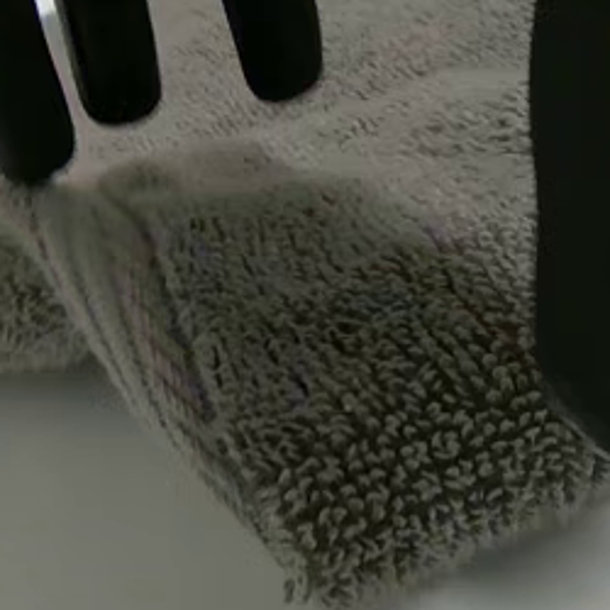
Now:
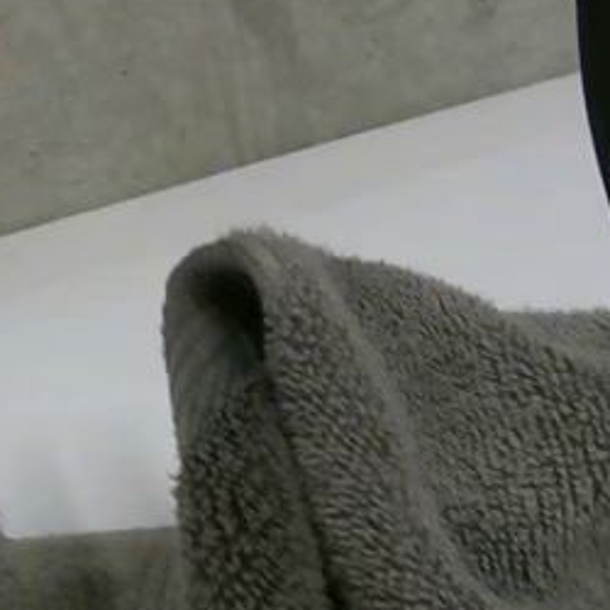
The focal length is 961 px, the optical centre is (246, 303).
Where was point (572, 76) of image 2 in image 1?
out of view
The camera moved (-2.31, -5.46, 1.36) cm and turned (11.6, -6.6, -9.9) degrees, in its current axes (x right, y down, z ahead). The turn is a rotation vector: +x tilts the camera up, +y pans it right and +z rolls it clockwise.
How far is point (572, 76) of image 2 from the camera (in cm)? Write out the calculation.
In image 1: out of view, so can't triangulate
Depth ≈ 78.4 cm
